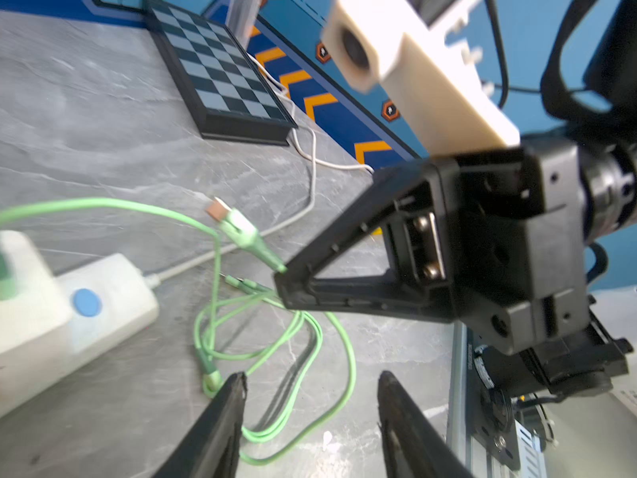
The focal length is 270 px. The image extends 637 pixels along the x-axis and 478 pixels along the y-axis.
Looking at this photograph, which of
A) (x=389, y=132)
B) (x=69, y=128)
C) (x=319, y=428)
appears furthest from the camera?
(x=389, y=132)

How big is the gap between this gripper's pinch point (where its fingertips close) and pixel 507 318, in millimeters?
72

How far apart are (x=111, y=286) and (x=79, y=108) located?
0.761ft

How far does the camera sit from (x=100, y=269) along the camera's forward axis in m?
0.185

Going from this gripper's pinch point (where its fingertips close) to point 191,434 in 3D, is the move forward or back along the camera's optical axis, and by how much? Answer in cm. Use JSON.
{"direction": "back", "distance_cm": 3.1}

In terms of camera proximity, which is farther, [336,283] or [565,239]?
[336,283]

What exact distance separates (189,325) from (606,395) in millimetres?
805

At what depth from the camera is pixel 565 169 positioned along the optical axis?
85mm

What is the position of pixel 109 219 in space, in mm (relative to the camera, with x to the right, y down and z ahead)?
(-189, -17, 238)

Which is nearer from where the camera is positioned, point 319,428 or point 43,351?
point 43,351

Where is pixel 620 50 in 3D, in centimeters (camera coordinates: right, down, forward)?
(12.2, -7.1, 10.9)

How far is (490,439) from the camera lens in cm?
31.6

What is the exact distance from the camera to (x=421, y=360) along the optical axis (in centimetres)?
34.2

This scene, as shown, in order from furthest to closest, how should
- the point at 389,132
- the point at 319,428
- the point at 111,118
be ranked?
the point at 389,132 > the point at 111,118 > the point at 319,428

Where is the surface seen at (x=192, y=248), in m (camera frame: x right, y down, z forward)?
(-0.126, 0.009, 0.265)

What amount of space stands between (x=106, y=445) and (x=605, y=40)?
32.2 cm

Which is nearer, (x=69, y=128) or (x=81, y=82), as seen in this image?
(x=69, y=128)

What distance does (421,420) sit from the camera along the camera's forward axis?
7.4 centimetres

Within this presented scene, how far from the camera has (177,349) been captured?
20.9cm

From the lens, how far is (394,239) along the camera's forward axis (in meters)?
0.129

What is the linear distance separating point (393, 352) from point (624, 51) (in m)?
0.294

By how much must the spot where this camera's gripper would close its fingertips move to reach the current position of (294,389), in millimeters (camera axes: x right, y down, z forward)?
(-20, 73, 138)

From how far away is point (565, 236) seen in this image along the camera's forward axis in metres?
0.089

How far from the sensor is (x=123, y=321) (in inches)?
6.96

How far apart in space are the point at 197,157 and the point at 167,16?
11.56 inches

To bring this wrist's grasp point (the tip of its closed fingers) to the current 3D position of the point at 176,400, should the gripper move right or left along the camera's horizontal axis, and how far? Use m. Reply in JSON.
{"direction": "left", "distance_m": 0.099}

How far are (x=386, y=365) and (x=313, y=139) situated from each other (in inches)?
15.81
